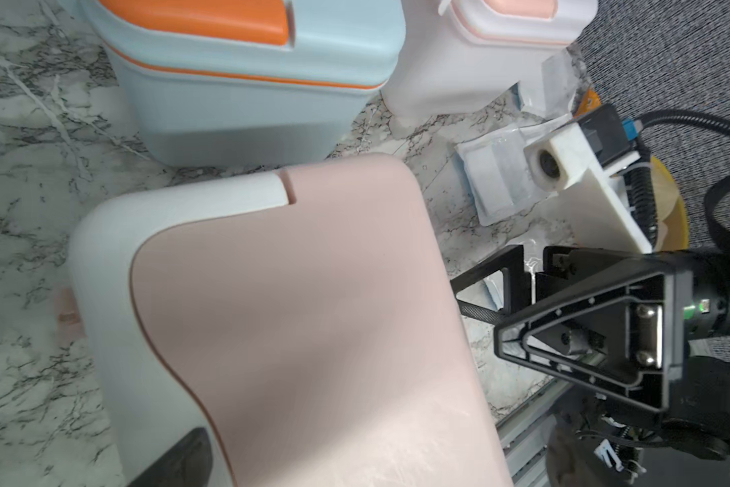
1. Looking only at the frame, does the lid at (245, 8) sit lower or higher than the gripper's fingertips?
higher
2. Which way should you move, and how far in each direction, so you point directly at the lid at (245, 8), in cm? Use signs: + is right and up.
-5.6, +11.0
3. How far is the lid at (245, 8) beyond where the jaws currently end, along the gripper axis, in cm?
11.7
